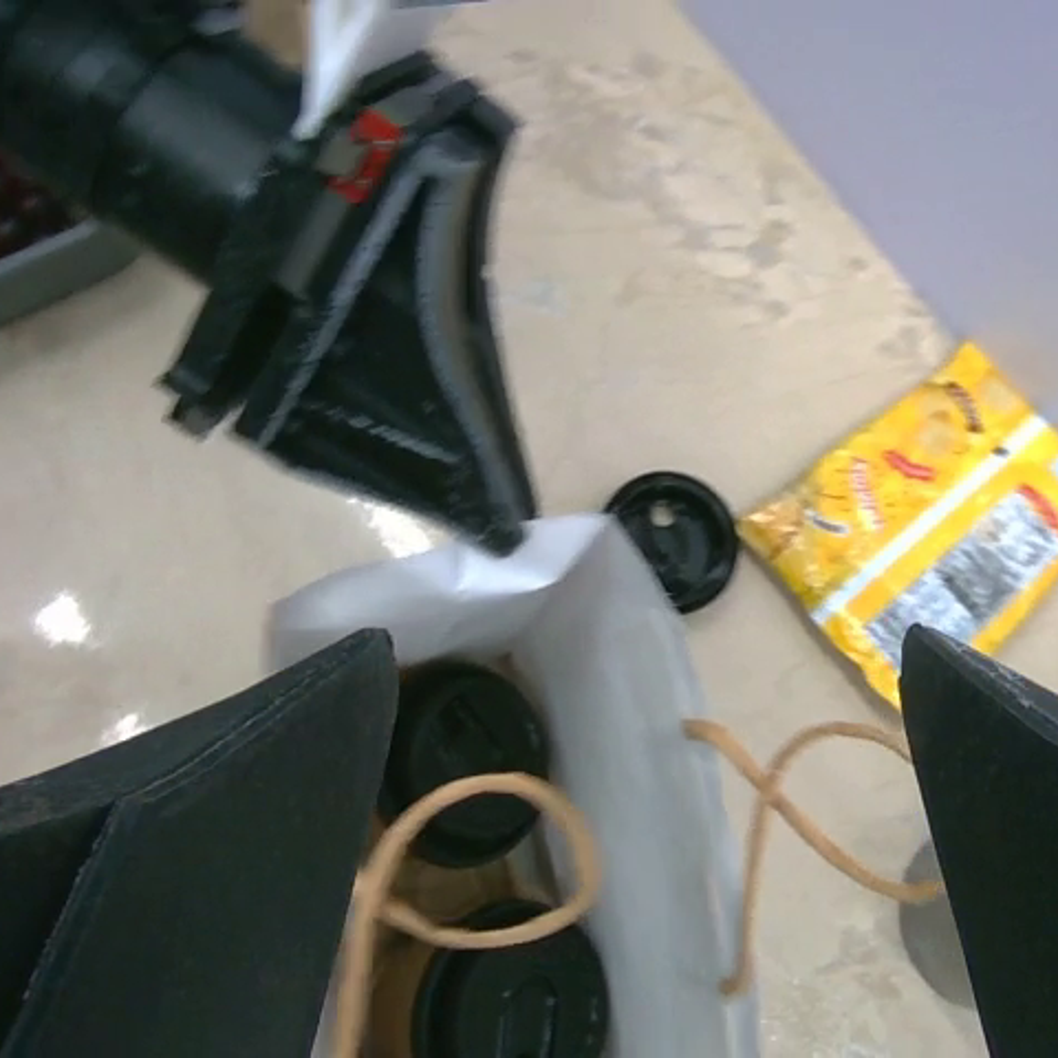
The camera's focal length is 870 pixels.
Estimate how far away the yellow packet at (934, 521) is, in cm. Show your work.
Actual span ≈ 15.8 cm
Endpoints: (857, 433), (1019, 619)
Apparent span = √((1019 − 857)² + (619 − 433)²) = 247 px
Distance = focal length × actual span / apparent span = 870 × 15.8 / 247 = 55.7 cm
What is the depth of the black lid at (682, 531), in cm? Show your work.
Actual span ≈ 8.4 cm
Endpoints: (644, 477), (723, 588)
Apparent span = √((723 − 644)² + (588 − 477)²) = 136 px
Distance = focal length × actual span / apparent span = 870 × 8.4 / 136 = 53.7 cm
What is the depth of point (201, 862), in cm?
8.5
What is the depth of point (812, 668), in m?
0.549
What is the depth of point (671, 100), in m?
0.666
